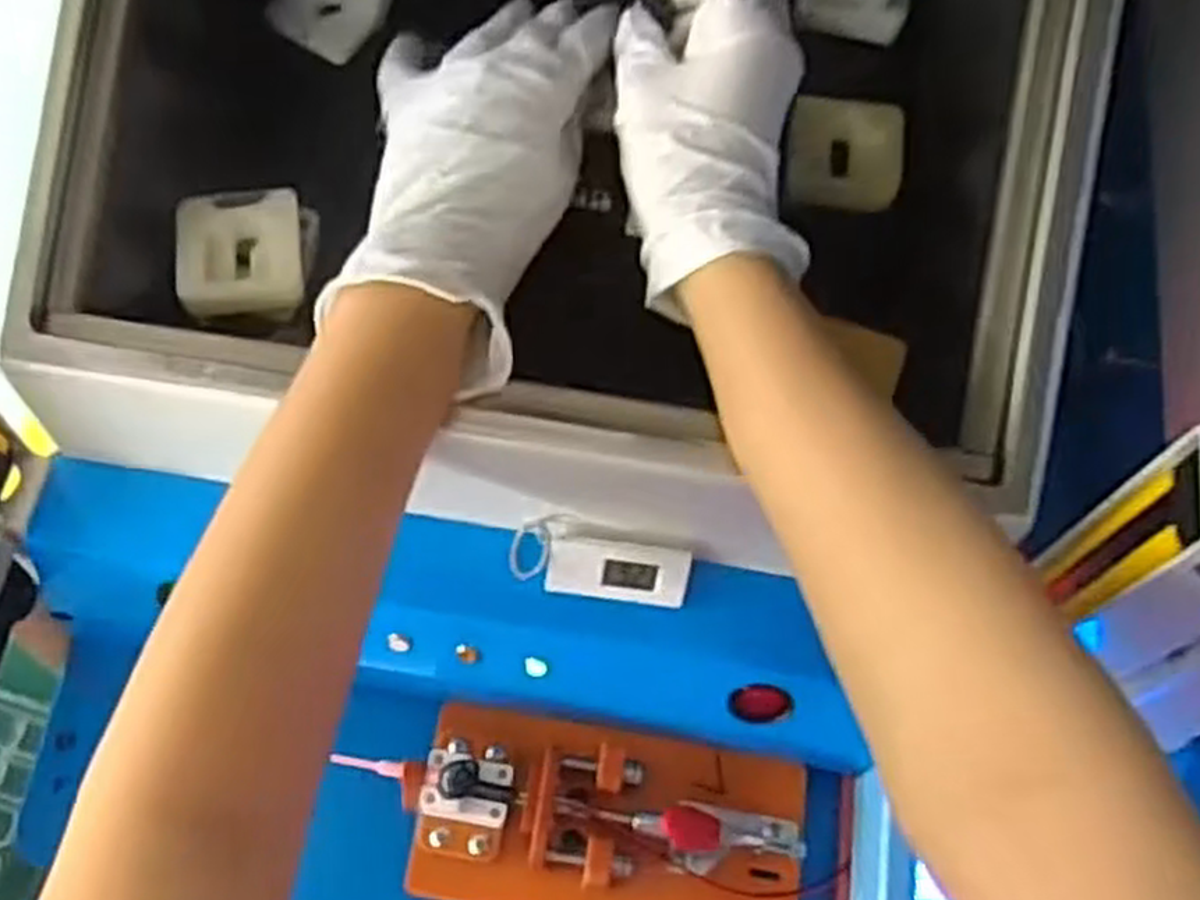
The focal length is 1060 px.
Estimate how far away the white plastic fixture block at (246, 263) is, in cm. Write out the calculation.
Endpoints: (174, 253), (315, 253)
True size ≈ 5.9 cm
Apparent size = 315 - 174 = 141 px
Depth = focal length × true size / apparent size = 1060 × 5.9 / 141 = 44.4 cm
